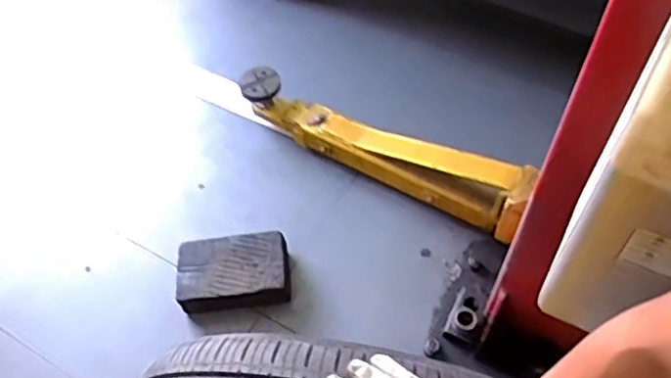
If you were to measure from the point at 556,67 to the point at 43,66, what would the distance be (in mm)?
1921

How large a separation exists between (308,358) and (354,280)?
0.857m

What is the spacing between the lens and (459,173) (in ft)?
4.675

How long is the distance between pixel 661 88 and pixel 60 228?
5.244 feet

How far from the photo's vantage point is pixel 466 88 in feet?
6.650

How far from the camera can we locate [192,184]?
1688 millimetres

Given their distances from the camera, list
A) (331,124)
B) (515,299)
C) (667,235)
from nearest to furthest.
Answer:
(667,235) < (515,299) < (331,124)

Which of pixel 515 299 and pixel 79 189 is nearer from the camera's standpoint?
pixel 515 299

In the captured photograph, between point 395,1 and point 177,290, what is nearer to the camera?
point 177,290

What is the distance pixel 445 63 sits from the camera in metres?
1.977

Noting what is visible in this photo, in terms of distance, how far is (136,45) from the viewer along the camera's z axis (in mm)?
2429

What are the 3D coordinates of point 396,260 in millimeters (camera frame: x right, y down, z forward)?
(154, 181, 1528)

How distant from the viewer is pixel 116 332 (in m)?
1.444

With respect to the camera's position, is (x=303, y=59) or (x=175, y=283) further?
(x=303, y=59)

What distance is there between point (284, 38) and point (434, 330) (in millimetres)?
1337

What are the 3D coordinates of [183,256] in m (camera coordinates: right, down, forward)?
(-0.370, 0.163, 1.474)

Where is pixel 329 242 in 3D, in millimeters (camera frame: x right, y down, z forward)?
(-16, 136, 1545)

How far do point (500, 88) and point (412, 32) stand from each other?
333mm

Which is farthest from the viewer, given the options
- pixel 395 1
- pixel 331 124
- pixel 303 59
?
pixel 303 59

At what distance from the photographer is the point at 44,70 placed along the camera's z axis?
239.2 centimetres

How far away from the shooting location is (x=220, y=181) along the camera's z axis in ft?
5.545

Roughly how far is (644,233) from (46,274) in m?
1.463

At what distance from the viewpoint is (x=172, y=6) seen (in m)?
2.383
